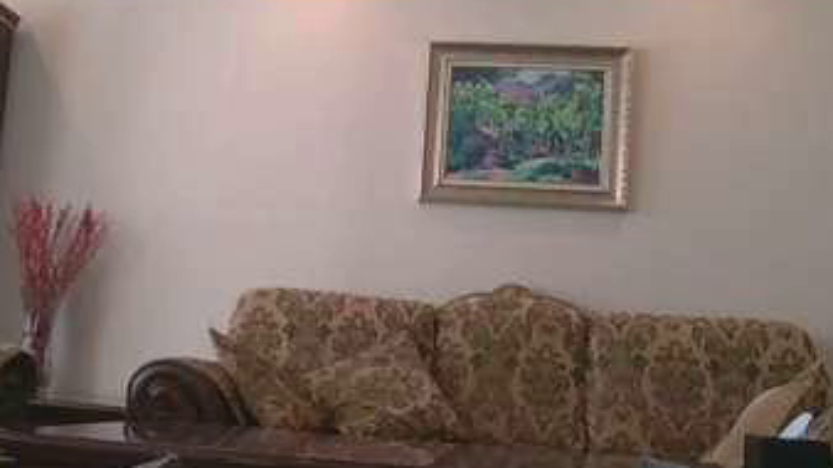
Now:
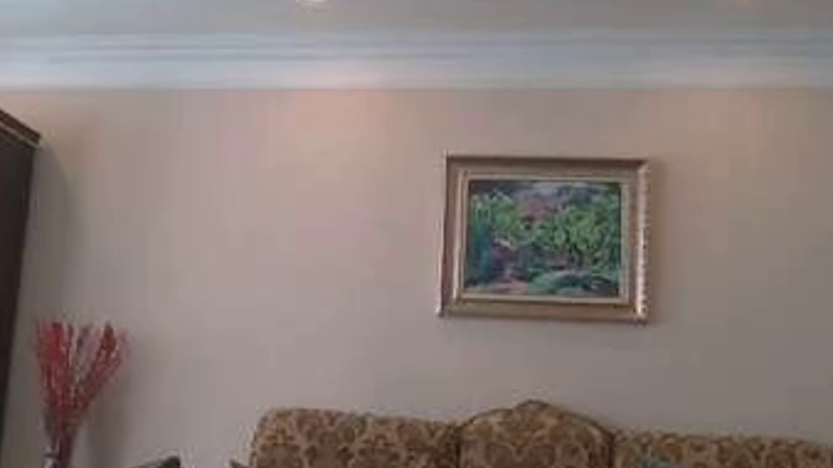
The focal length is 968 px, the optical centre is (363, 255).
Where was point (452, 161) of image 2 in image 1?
[435, 47]
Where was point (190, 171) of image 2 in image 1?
[172, 55]
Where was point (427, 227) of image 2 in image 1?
[410, 114]
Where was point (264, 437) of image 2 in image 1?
[243, 314]
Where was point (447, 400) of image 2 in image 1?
[426, 284]
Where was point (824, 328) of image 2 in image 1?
[801, 217]
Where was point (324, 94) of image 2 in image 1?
out of view
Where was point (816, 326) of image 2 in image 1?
[793, 215]
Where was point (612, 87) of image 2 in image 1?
out of view
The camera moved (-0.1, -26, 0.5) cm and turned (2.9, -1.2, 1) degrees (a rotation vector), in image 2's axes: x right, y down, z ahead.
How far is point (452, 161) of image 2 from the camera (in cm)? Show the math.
Same point in image 1: (435, 47)
Lens distortion: small
Without the rotation = (435, 47) rotated by (-2.9, 1.2, -1) degrees = (451, 96)
Parallax in y = 96 - 161 = -65 px
Pixels from centre = 96 - 255 = -159 px
Depth = (focal length · move down - pixels from centre · move ahead) / parallax = (968 · (-26) - (-159) · 0.5) / (-65) = (-25168 - (-79.5)) / (-65) = -25088.5 / (-65) = 386.0 cm
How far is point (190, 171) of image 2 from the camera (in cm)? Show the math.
Same point in image 1: (172, 55)
Lens distortion: small
Without the rotation = (172, 55) rotated by (-2.9, 1.2, -1) degrees = (192, 109)
Parallax in y = 109 - 171 = -62 px
Pixels from centre = 109 - 255 = -146 px
Depth = (focal length · move down - pixels from centre · move ahead) / parallax = (968 · (-26) - (-146) · 0.5) / (-62) = (-25168 - (-73)) / (-62) = -25095 / (-62) = 404.8 cm
